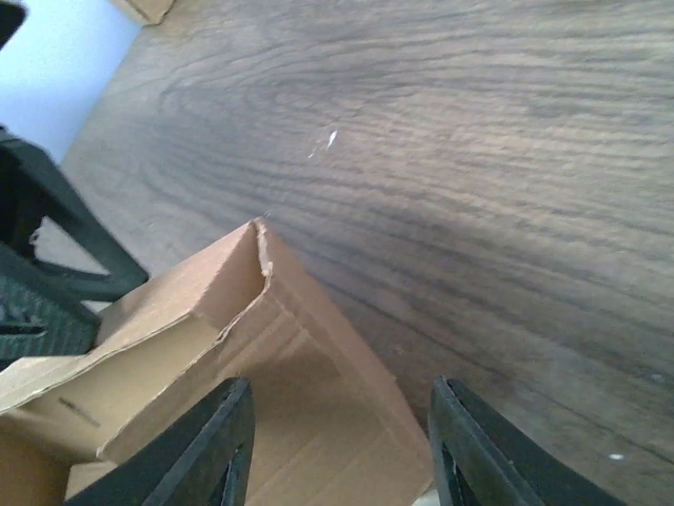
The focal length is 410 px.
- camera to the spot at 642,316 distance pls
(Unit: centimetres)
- 13.7 cm
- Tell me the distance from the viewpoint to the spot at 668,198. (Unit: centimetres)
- 14.5 cm
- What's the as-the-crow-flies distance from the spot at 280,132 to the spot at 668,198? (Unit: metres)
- 0.231 m
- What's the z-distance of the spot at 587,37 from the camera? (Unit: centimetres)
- 18.6 cm
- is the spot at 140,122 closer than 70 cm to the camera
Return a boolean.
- True
